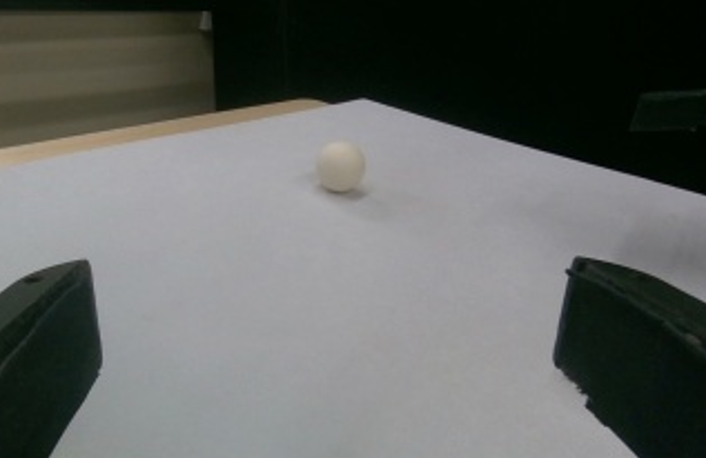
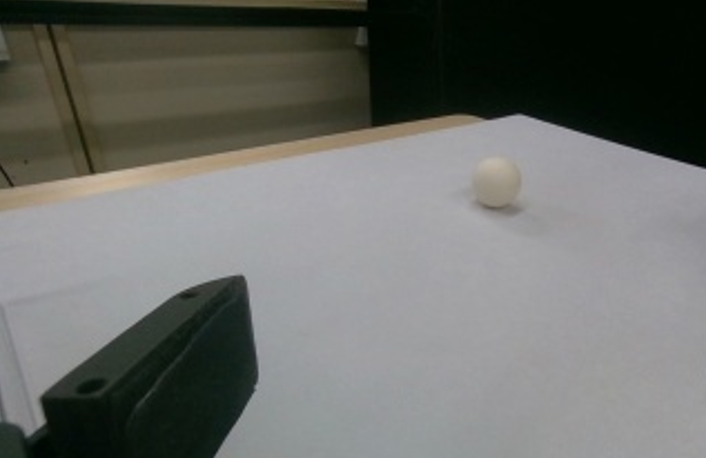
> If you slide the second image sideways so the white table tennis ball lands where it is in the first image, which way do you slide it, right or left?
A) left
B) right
A) left
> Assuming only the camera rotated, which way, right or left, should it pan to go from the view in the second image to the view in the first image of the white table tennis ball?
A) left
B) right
B) right
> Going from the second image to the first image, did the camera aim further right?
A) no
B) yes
B) yes
